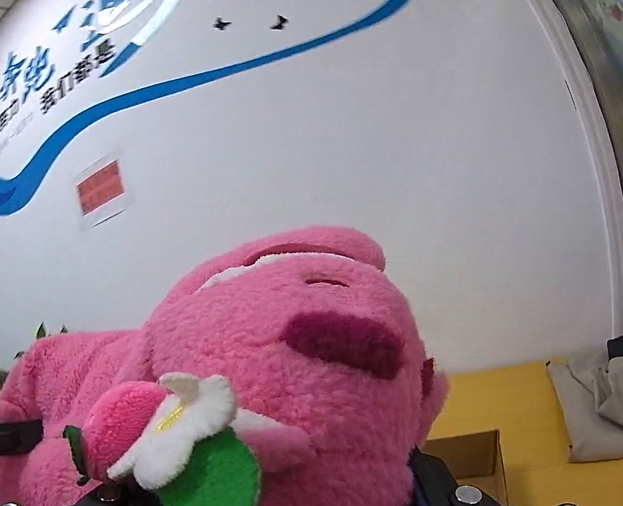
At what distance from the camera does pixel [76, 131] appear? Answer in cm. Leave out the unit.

105.2

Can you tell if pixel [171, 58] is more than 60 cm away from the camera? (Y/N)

Y

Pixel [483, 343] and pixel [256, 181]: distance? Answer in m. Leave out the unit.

0.668

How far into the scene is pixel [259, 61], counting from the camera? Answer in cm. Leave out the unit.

85.4

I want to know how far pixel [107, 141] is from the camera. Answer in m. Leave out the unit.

1.017

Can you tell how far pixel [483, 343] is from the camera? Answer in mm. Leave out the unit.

781

